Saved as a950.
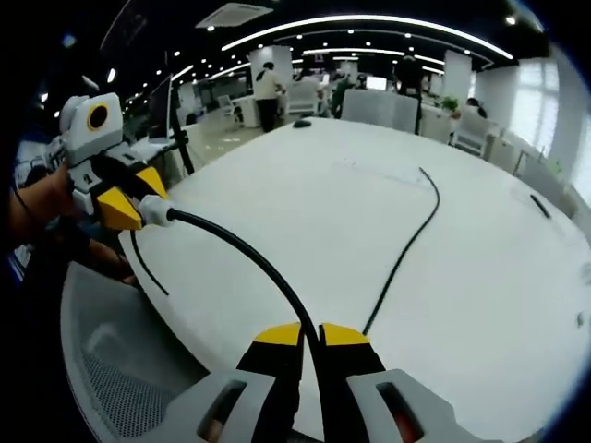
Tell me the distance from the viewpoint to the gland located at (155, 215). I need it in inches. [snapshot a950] 4.2
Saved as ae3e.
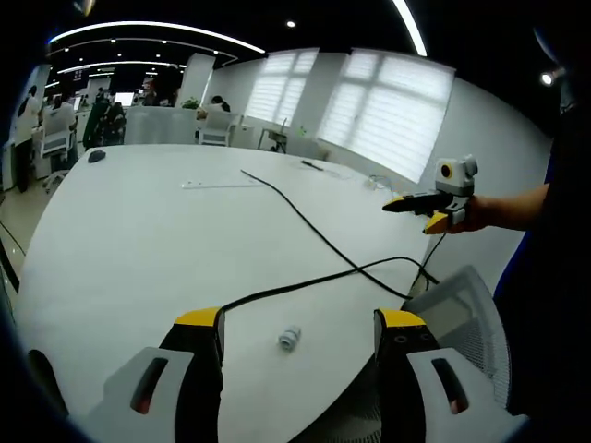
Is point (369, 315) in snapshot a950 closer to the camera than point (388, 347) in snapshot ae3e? no
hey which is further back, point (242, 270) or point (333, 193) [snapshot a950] point (333, 193)
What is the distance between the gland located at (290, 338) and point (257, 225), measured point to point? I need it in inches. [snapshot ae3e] 11.1
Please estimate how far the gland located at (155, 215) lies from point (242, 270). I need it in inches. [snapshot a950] 8.4
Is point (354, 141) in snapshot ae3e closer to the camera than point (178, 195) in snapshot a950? no
